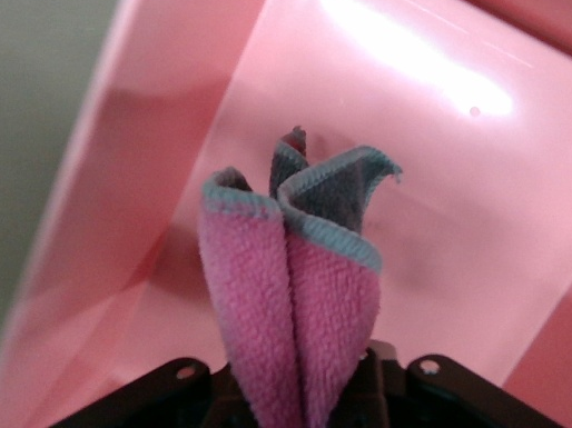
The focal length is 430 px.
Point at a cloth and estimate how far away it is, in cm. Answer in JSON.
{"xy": [292, 269], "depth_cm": 10.0}
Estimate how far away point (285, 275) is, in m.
0.10
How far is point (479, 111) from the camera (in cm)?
23.2
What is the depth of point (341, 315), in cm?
9.7
